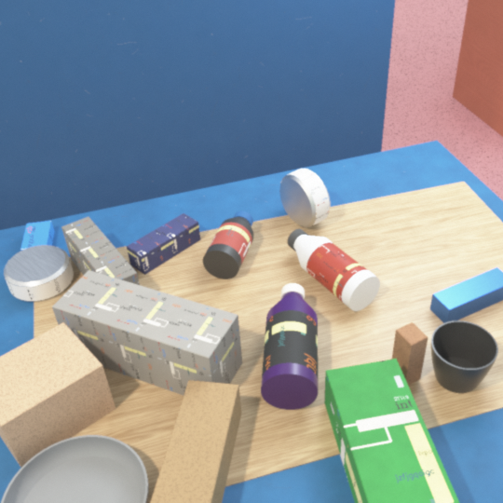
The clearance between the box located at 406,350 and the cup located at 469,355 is 0.7 centimeters.
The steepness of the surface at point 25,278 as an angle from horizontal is 2°.
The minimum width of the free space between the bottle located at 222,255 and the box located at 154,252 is 3.3 centimeters.
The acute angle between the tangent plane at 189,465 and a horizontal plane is 0°.
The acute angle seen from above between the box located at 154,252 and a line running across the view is 45°.
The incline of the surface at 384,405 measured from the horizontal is 0°.
